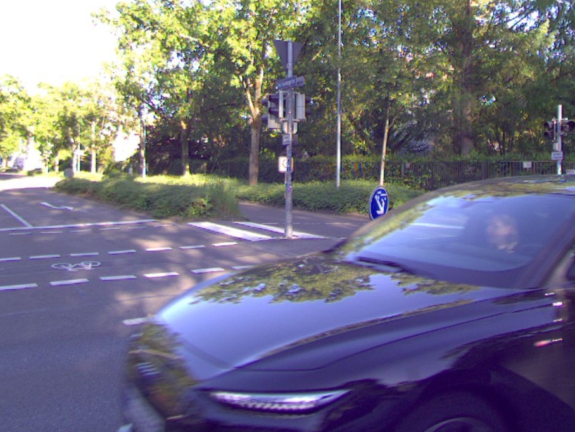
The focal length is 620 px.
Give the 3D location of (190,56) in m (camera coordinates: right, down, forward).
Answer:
(-6.58, -10.42, 41.97)

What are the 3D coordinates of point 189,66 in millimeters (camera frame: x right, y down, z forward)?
(-6035, -8904, 38202)

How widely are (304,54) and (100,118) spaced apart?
122 feet

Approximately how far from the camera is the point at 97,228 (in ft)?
50.5

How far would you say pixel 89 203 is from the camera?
22.8 m

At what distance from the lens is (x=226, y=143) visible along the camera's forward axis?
47.5 m

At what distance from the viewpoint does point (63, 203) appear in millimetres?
23056

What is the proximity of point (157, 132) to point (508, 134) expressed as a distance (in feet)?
103

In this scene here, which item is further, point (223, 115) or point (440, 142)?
point (223, 115)

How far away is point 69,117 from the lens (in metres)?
76.7

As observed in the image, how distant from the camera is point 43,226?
624 inches

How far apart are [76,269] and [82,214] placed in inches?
366

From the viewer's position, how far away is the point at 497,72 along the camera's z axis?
27.5m

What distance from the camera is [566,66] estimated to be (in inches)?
996

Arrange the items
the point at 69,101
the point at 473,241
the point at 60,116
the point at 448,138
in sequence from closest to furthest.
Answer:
the point at 473,241 → the point at 448,138 → the point at 69,101 → the point at 60,116

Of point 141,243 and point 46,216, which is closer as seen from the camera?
point 141,243

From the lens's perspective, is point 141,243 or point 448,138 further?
point 448,138

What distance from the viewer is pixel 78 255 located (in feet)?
36.9

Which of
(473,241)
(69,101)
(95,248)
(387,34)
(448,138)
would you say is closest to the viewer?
(473,241)

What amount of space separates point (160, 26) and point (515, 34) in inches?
635

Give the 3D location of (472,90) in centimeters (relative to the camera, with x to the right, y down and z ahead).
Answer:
(784, -513, 2587)

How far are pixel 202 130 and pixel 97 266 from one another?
145 ft

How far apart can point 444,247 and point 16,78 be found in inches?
2924
